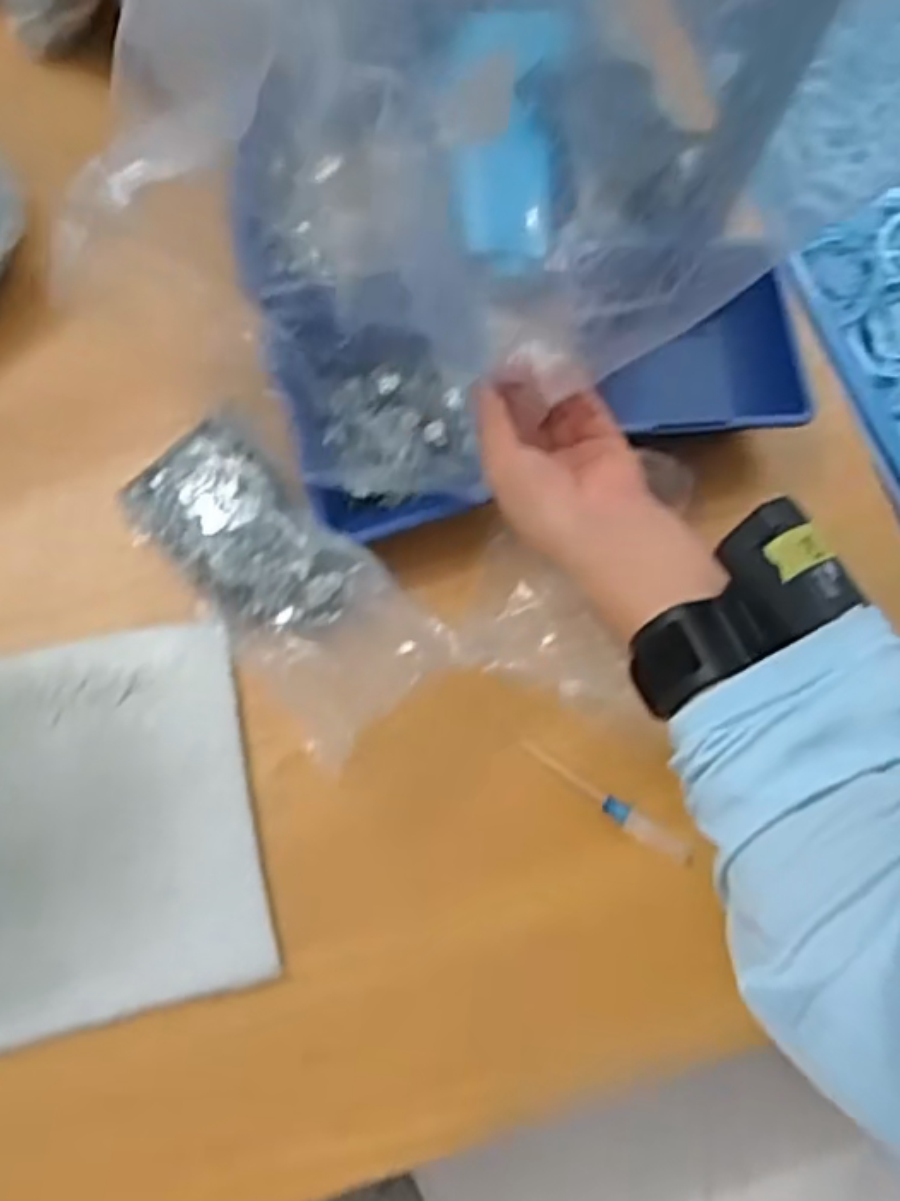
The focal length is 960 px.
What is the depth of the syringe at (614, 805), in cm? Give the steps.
Endpoints: (524, 748), (692, 854)
Physical size ≈ 11.1 cm
Size in pixels = √((692 − 524)² + (854 − 748)²) = 199 px
Distance = focal length × physical size ÷ size in pixels = 960 × 11.1 ÷ 199 = 53.5 cm
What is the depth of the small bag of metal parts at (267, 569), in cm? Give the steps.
Endpoints: (167, 449), (394, 708)
Physical size ≈ 18.9 cm
Size in pixels = √((394 − 167)² + (708 − 449)²) = 344 px
Distance = focal length × physical size ÷ size in pixels = 960 × 18.9 ÷ 344 = 52.7 cm
